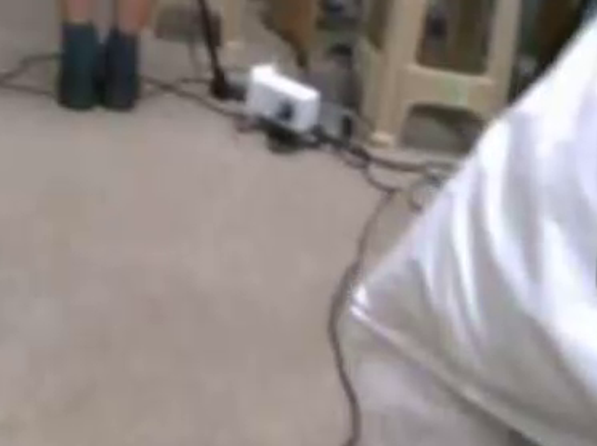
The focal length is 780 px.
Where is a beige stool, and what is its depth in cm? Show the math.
Position in the image: (402, 74)
Edges: (367, 11), (517, 35)
Size in pixels = sqrt((517 - 367)^2 + (35 - 11)^2) = 152 px
Real size ≈ 34.5 cm
Distance = focal length * real size / size in pixels = 780 * 34.5 / 152 = 177.0 cm
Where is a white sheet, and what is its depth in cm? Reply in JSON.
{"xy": [482, 341], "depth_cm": 66.0}
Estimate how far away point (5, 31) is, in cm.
211.4
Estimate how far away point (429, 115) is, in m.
2.01
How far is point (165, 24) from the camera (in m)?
2.32
